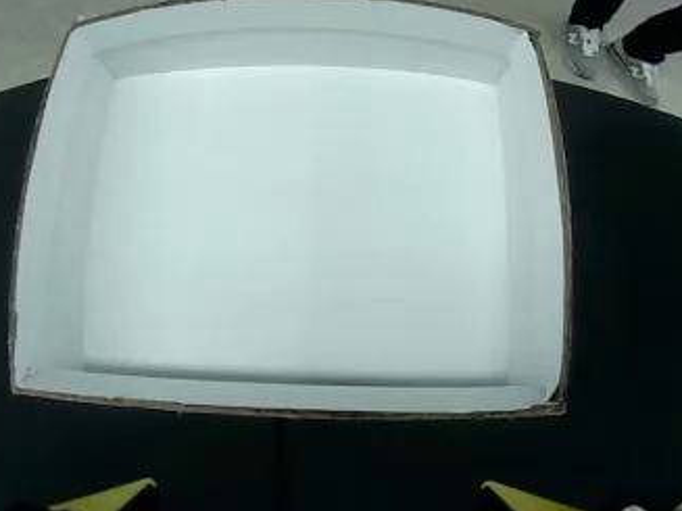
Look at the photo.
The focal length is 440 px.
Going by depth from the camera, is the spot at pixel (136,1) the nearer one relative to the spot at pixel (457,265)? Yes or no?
no
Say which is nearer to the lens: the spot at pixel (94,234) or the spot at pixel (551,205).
the spot at pixel (551,205)
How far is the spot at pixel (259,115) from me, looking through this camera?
37.2 centimetres
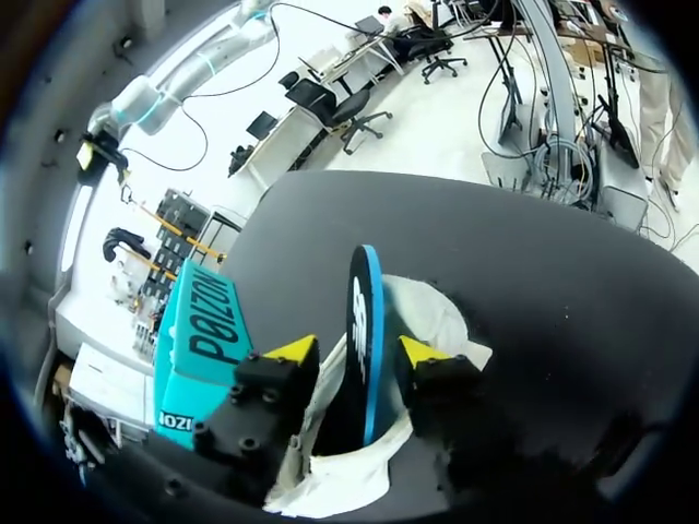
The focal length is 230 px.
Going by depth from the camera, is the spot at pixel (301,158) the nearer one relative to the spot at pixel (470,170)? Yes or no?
no
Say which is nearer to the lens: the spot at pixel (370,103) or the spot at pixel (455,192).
the spot at pixel (455,192)
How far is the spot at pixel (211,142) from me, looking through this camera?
216.6 centimetres
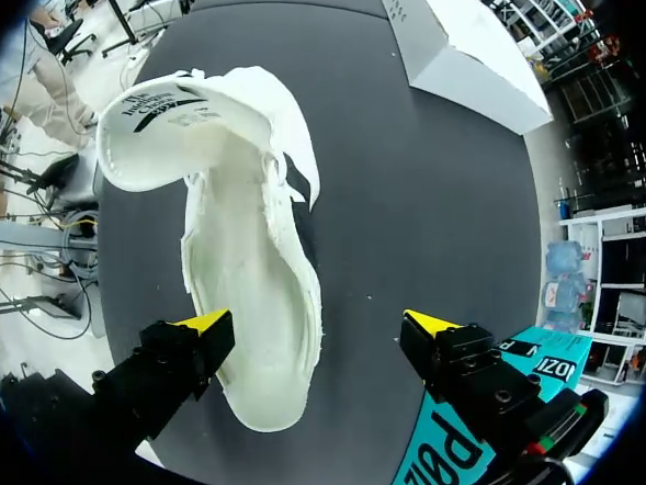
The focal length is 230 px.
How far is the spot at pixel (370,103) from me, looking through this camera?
24.2 centimetres
